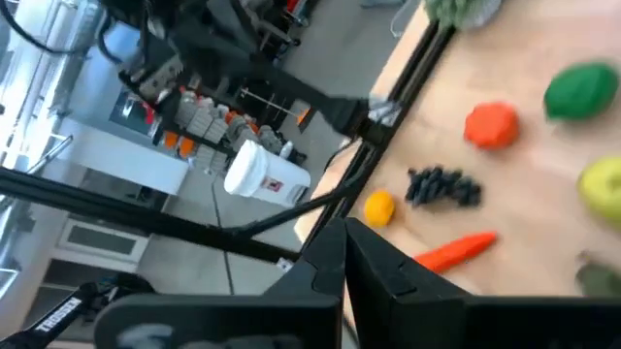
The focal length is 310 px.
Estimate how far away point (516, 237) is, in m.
0.436
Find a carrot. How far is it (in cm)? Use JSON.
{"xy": [467, 247], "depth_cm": 46.8}
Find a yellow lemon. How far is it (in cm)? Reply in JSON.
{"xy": [380, 203], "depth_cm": 62.3}
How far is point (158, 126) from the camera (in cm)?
233.5
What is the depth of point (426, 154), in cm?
62.7
